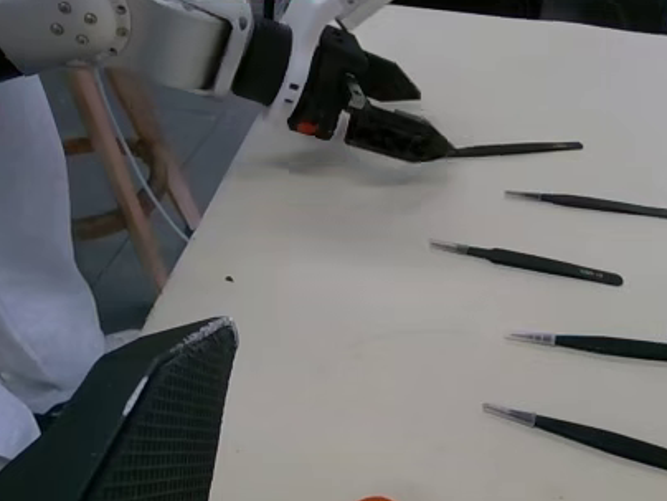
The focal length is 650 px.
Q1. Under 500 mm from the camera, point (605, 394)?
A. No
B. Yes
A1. B

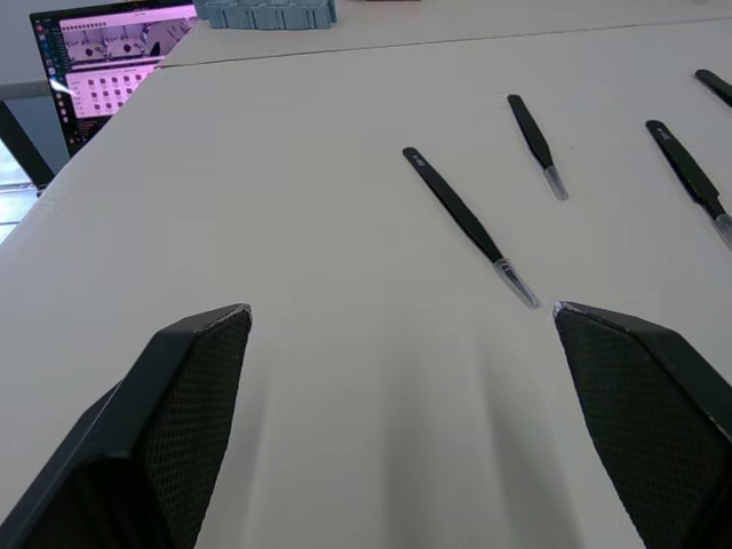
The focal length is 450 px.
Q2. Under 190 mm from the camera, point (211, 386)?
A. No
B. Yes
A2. B

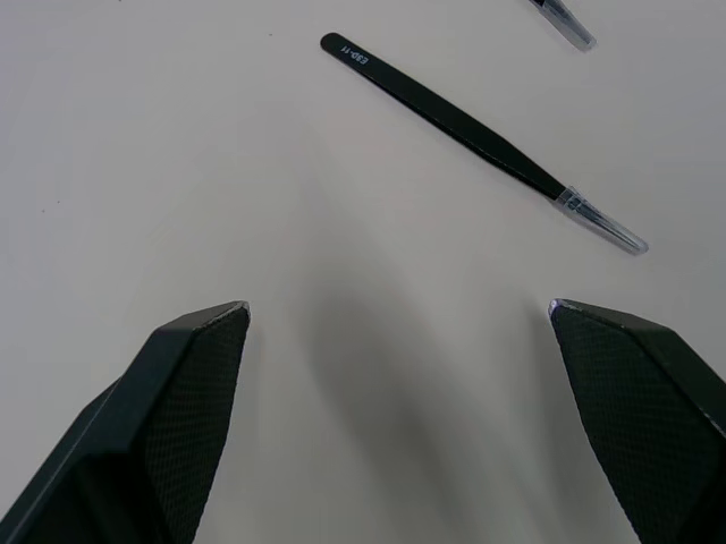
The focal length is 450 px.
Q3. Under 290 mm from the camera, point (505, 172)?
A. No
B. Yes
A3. B

